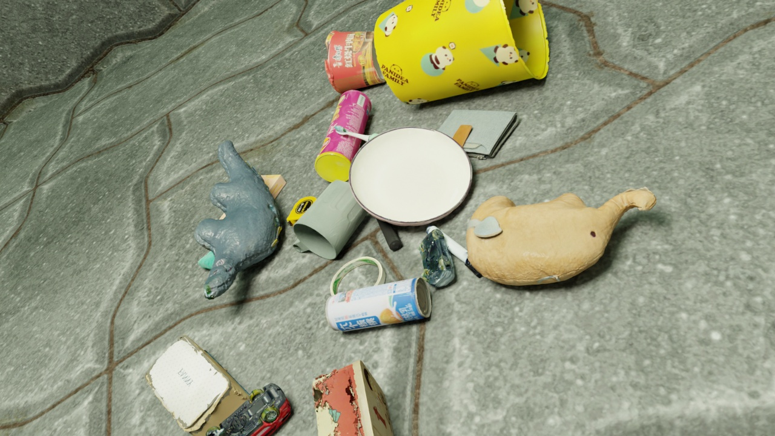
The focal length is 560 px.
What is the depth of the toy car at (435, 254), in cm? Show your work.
Opposite edges: (429, 231), (441, 288)
Physical span parallel to the image plane ~ 7.9 cm
Span in pixels = sqrt((441 - 429)**2 + (288 - 231)**2) = 58 px
Depth = focal length * physical span / span in pixels = 560 * 7.9 / 58 = 76.3 cm
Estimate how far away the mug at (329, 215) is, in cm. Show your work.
Opposite edges: (349, 184), (294, 246)
Physical span parallel to the image plane ~ 13.6 cm
Span in pixels = sqrt((349 - 294)**2 + (246 - 184)**2) = 83 px
Depth = focal length * physical span / span in pixels = 560 * 13.6 / 83 = 91.8 cm
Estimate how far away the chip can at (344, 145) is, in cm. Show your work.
Opposite edges: (360, 91), (327, 181)
Physical span parallel to the image plane ~ 18.7 cm
Span in pixels = sqrt((360 - 327)**2 + (181 - 91)**2) = 96 px
Depth = focal length * physical span / span in pixels = 560 * 18.7 / 96 = 109.1 cm
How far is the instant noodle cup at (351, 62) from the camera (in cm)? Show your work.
Opposite edges: (341, 31), (341, 93)
Physical span parallel to the image plane ~ 13.7 cm
Span in pixels = 93 - 31 = 62 px
Depth = focal length * physical span / span in pixels = 560 * 13.7 / 62 = 123.7 cm
